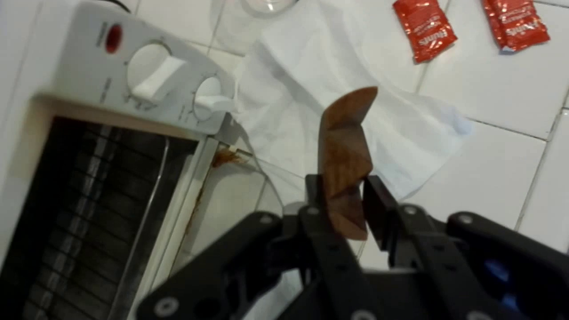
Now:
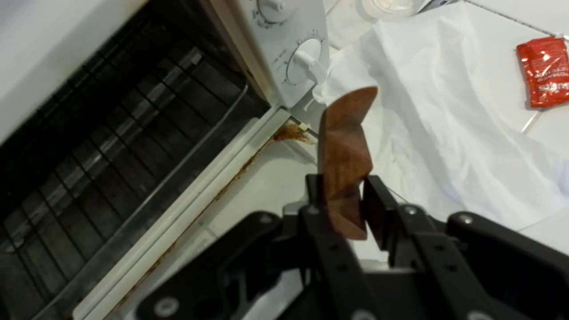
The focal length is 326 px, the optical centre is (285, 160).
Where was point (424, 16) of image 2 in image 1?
[303, 1]
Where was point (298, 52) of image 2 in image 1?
[196, 100]
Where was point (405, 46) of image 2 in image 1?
[295, 42]
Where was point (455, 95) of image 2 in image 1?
[351, 73]
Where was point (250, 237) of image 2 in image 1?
on the gripper
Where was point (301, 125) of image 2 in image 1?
[231, 148]
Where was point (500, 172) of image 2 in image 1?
[404, 132]
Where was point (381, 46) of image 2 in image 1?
[272, 53]
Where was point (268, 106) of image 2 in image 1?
[196, 141]
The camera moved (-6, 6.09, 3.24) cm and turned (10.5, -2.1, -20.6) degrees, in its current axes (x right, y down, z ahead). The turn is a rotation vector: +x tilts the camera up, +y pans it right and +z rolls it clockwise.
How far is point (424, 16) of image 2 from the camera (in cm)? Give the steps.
Same point in image 1: (303, 1)
Lens distortion: small
Without the rotation = (303, 1) rotated by (-10.5, 2.1, 20.6) degrees = (355, 85)
Disparity in x = 355 - 424 = -69 px
Pixels from centre = 355 - 285 = 70 px
Depth = (focal length × move right - pixels from centre × move ahead) / disparity = (326 × (-6) - 70 × 3.24) / (-69) = (-1956 - 226.8) / (-69) = -2182.8 / (-69) = 31.6 cm
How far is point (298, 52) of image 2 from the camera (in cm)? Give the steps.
Same point in image 1: (196, 100)
Lens distortion: small
Without the rotation = (196, 100) rotated by (-10.5, 2.1, 20.6) degrees = (226, 135)
Disparity in y = 135 - 52 = 83 px
Pixels from centre = 135 - 160 = -25 px
Depth = (focal length × move down - pixels from centre × move ahead) / disparity = (326 × 6.09 - (-25) × 3.24) / 83 = (1985.34 - (-81)) / 83 = 2066.34 / 83 = 24.9 cm
